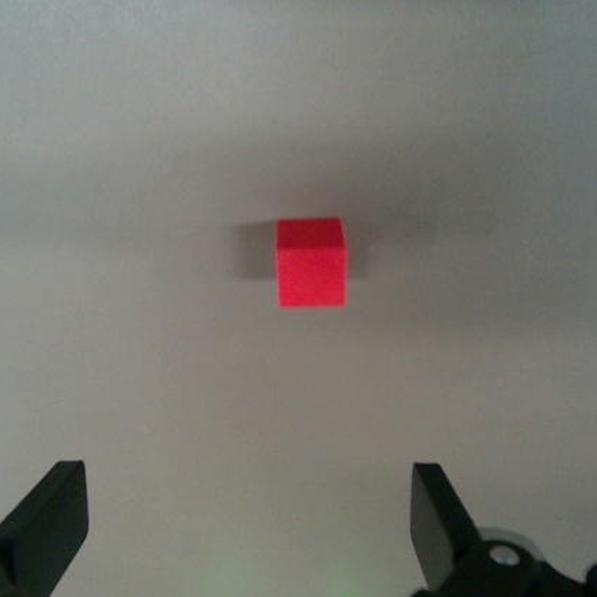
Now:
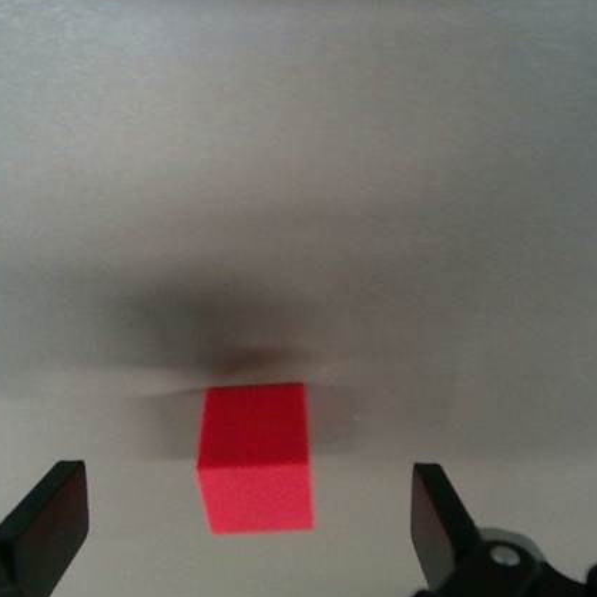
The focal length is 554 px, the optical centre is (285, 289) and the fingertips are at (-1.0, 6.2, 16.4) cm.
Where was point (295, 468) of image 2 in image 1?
[337, 251]
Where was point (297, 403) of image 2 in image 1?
[336, 227]
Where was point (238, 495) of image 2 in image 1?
[299, 271]
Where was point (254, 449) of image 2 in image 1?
[310, 243]
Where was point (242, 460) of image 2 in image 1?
[304, 245]
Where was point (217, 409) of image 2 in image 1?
[283, 228]
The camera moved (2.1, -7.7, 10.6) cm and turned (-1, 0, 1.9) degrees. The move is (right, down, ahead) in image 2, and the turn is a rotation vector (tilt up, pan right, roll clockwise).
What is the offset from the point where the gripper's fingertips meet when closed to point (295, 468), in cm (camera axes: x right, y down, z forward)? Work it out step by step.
In image 1: (337, 251)
Lens distortion: small
Corrected for the turn = (337, 251) rotated by (1, 0, -1.9) degrees = (336, 240)
Shift in y = 240 - 468 = -228 px
Pixels from centre = 240 - 289 = -49 px
Depth = (focal length * move down - pixels from centre * move ahead) / shift = (554 * (-7.7) - (-49) * 10.6) / (-228) = (-4265.8 - (-519.4)) / (-228) = -3746.4 / (-228) = 16.4 cm
Right of the camera = (x - centre x) * depth / focal length = (295 - 285) * 16.4 / 554 = 0.3 cm
Down from the camera = (y - centre y) * depth / focal length = (468 - 289) * 16.4 / 554 = 5.3 cm
From the fingertips = (right, down, depth) - fingertips = (0.3, 5.3, 16.4) - (-1.0, 6.2, 16.4) = (1.3, -0.9, 0.0) cm
Is that point where the fingertips would close? yes
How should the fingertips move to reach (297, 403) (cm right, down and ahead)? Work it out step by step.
In image 1: (336, 227)
Lens distortion: small
Corrected for the turn = (336, 227) rotated by (1, 0, -1.9) degrees = (334, 216)
Shift in y = 216 - 403 = -187 px
Pixels from centre = 216 - 289 = -73 px
Depth = (focal length * move down - pixels from centre * move ahead) / shift = (554 * (-7.7) - (-73) * 10.6) / (-187) = (-4265.8 - (-773.8)) / (-187) = -3492 / (-187) = 18.7 cm
Right of the camera = (x - centre x) * depth / focal length = (297 - 285) * 18.7 / 554 = 0.4 cm
Down from the camera = (y - centre y) * depth / focal length = (403 - 289) * 18.7 / 554 = 3.8 cm
From the fingertips = (right, down, depth) - fingertips = (0.4, 3.8, 18.7) - (-1.0, 6.2, 16.4) = (1.4, -2.4, 2.3) cm
Is that point where the fingertips would close? no
